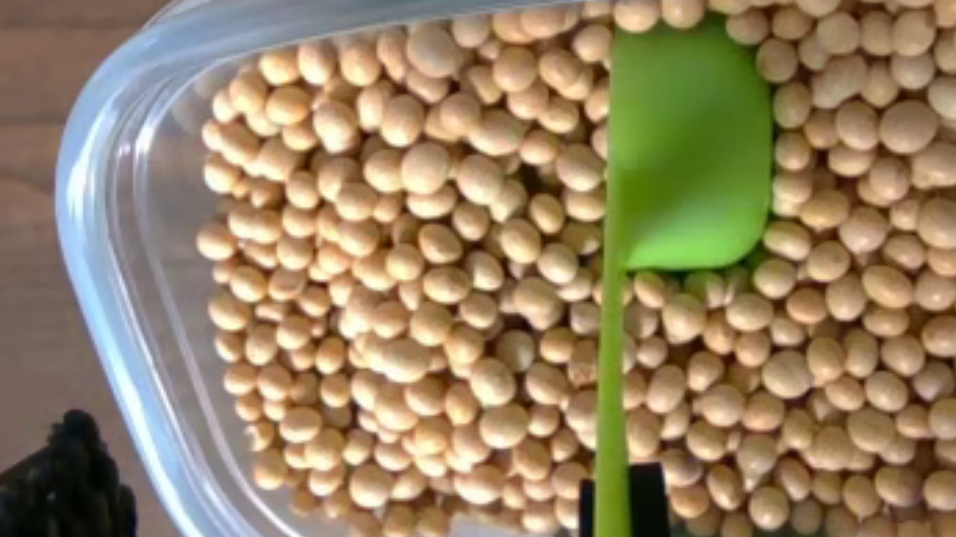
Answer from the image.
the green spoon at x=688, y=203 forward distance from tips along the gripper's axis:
4.6 cm
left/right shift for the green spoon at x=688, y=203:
2.2 cm to the right
